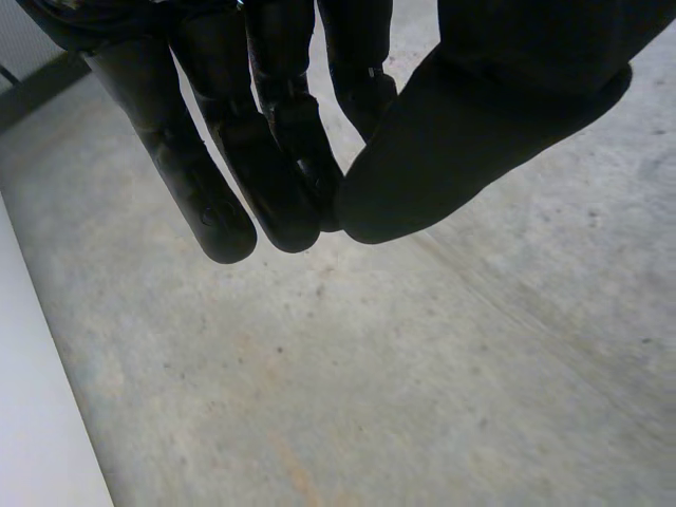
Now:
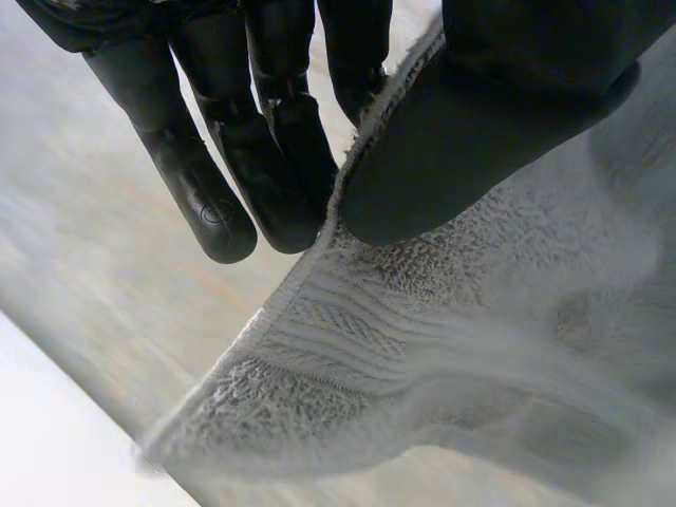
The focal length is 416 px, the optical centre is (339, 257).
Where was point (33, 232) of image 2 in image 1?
[130, 348]
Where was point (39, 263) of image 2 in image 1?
[125, 380]
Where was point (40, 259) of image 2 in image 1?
[128, 376]
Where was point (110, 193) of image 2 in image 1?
[208, 328]
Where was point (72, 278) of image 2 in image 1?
[150, 405]
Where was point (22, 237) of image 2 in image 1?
[119, 349]
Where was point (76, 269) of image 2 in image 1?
[156, 397]
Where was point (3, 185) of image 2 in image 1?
[120, 295]
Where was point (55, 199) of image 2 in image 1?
[159, 320]
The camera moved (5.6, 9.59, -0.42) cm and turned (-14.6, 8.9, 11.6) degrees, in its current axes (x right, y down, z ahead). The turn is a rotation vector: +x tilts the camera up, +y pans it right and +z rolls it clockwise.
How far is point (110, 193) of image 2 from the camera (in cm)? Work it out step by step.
Same point in image 1: (208, 328)
Lens distortion: small
Without the rotation = (208, 328) rotated by (14.6, -8.9, -11.6) degrees = (143, 255)
Shift in y = 255 - 193 = 62 px
Pixels from centre = 255 - 257 = -2 px
Depth = (focal length * move down - pixels from centre * move ahead) / shift = (416 * 9.59 - (-2) * (-0.42)) / 62 = (3989.44 - 0.84) / 62 = 3988.6 / 62 = 64.3 cm
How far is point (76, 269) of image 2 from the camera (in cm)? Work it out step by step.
Same point in image 1: (156, 397)
Lens distortion: small
Without the rotation = (156, 397) rotated by (14.6, -8.9, -11.6) degrees = (111, 333)
Shift in y = 333 - 269 = 64 px
Pixels from centre = 333 - 257 = 76 px
Depth = (focal length * move down - pixels from centre * move ahead) / shift = (416 * 9.59 - 76 * (-0.42)) / 64 = (3989.44 - (-31.92)) / 64 = 4021.36 / 64 = 62.8 cm
